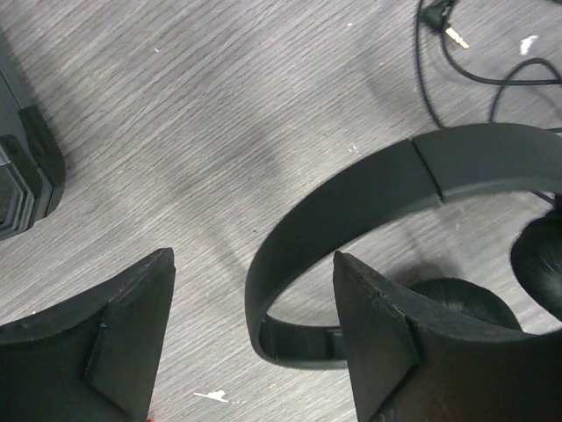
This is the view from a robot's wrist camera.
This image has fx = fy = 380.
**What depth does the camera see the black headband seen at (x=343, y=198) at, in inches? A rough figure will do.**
5 in

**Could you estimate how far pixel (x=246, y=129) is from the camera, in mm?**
202 mm

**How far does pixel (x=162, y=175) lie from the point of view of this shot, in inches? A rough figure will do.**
8 in

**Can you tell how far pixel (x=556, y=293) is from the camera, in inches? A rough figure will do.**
6 in

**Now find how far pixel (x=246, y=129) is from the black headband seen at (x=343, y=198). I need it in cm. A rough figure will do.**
10 cm

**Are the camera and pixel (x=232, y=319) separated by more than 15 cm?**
yes

